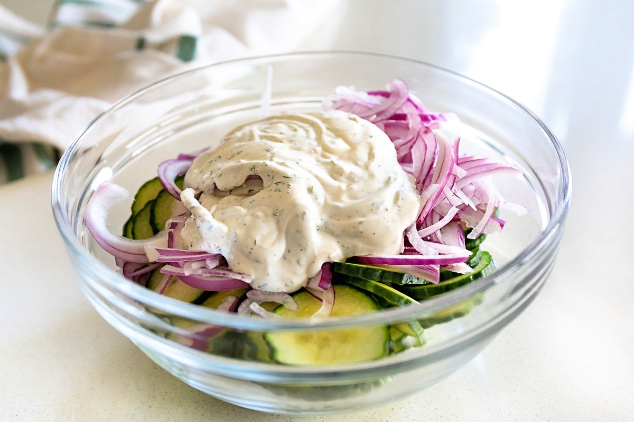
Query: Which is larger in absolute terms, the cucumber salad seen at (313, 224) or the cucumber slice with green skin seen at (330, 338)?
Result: The cucumber salad
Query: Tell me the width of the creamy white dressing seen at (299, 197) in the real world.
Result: About 101 millimeters
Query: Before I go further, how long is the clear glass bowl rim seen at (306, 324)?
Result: About 200 millimeters
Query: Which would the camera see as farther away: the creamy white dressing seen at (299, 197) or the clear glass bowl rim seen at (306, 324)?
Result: The creamy white dressing
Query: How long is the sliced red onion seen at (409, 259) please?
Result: About 50 millimeters
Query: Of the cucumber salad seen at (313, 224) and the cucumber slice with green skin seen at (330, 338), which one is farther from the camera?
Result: The cucumber salad
